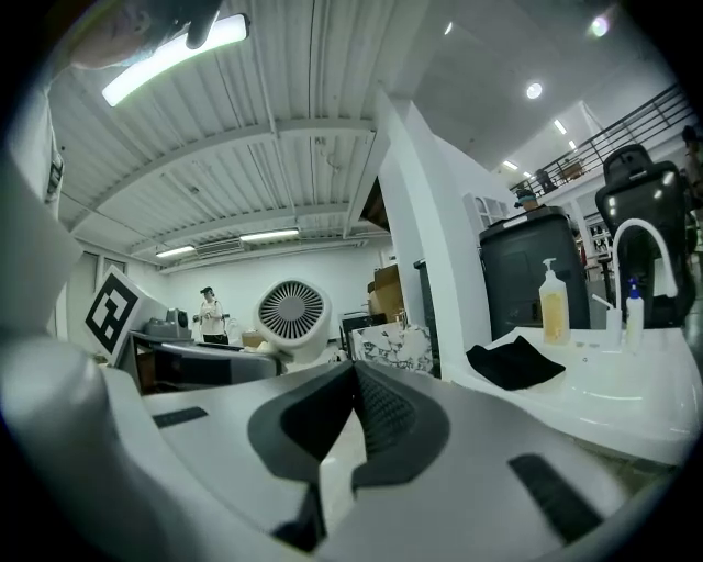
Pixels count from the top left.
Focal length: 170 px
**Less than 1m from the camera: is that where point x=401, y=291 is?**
no

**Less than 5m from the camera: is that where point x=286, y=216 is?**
yes

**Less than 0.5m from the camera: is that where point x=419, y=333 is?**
no

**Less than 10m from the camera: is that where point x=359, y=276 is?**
yes

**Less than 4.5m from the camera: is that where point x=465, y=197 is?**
yes

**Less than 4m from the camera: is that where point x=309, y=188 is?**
yes

